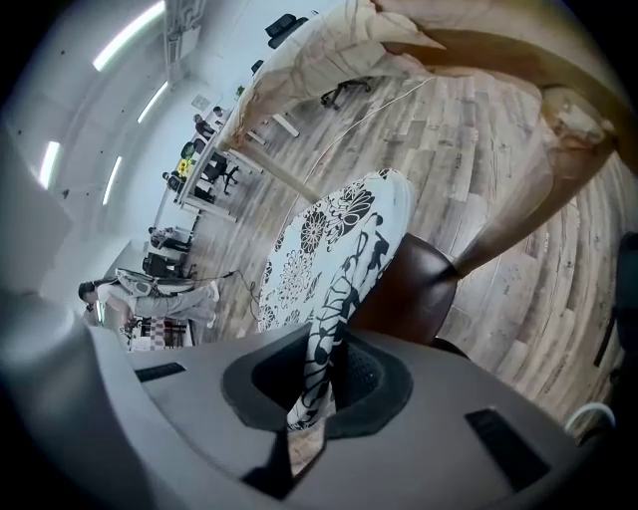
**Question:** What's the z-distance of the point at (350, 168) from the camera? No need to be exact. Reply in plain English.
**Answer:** The z-distance from the camera to the point at (350, 168) is 0.9 metres.

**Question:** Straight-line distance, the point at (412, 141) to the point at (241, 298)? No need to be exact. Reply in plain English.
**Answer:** Measured in 3D, the distance from the point at (412, 141) to the point at (241, 298) is 1.8 metres.

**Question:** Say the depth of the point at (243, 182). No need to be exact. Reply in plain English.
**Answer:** The z-distance from the camera to the point at (243, 182) is 2.2 metres.

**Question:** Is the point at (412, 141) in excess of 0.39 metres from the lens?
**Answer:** Yes

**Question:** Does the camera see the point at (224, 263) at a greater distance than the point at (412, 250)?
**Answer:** Yes

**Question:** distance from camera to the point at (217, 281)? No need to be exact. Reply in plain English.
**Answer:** Looking through the camera, the point at (217, 281) is about 1.8 metres away.

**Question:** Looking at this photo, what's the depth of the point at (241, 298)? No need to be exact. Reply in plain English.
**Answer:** The camera depth at the point at (241, 298) is 1.3 metres.

